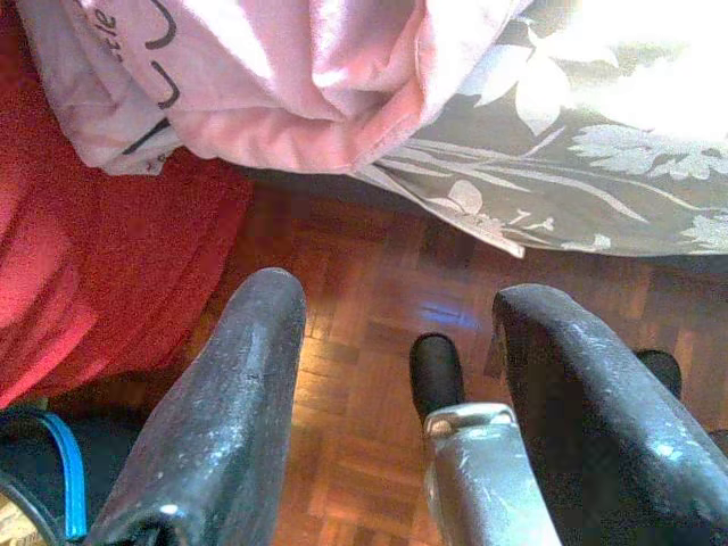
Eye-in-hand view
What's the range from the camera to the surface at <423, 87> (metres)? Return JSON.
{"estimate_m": 0.180}
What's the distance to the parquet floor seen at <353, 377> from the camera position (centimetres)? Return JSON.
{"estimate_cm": 66.2}
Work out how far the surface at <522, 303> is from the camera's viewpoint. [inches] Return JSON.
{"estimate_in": 3.5}
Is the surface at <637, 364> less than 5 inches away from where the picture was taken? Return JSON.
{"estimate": true}
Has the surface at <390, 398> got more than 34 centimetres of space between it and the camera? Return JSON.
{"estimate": true}
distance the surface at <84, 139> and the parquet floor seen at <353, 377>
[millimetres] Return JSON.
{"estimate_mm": 453}
